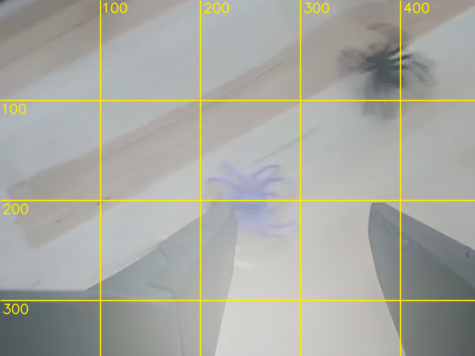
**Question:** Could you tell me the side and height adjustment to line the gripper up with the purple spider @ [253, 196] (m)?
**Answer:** Adjust 0.017 m to the left and 0.001 m up.

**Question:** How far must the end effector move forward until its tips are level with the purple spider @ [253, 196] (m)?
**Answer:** 0.016 m in the pointing direction.

